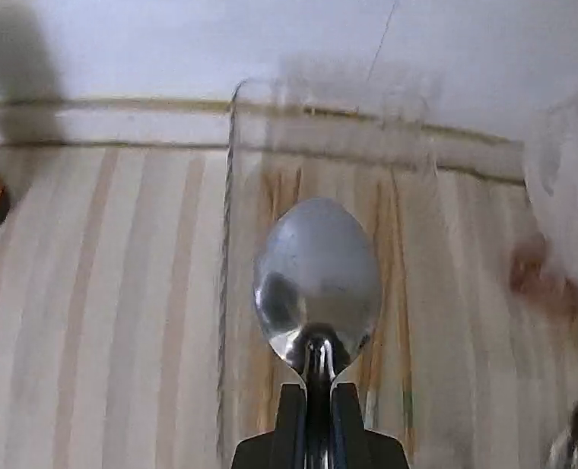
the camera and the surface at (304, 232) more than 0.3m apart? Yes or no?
no
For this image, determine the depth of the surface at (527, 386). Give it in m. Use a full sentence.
The estimated depth of the surface at (527, 386) from the camera is 0.325m.
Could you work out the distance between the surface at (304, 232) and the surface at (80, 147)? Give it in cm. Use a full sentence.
The estimated distance from the surface at (80, 147) to the surface at (304, 232) is 32.2cm.
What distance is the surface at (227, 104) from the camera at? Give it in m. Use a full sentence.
Seen from the camera, the surface at (227, 104) lies at a depth of 0.358m.
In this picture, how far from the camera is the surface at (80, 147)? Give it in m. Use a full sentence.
From where the picture was taken, the surface at (80, 147) is about 0.376m away.
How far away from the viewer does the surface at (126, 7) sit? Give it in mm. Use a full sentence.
The surface at (126, 7) is at a depth of 270mm.
